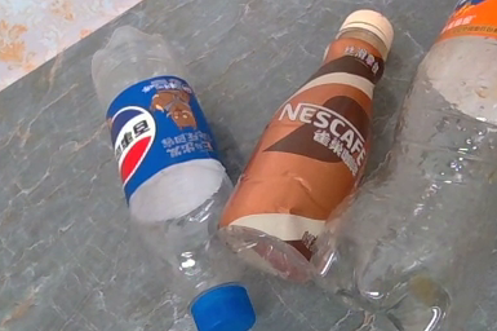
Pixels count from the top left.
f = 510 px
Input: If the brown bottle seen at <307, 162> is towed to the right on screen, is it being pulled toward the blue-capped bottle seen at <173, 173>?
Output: No.
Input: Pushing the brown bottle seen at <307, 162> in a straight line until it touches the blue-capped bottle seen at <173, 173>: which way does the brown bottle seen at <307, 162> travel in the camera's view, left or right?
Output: Left.
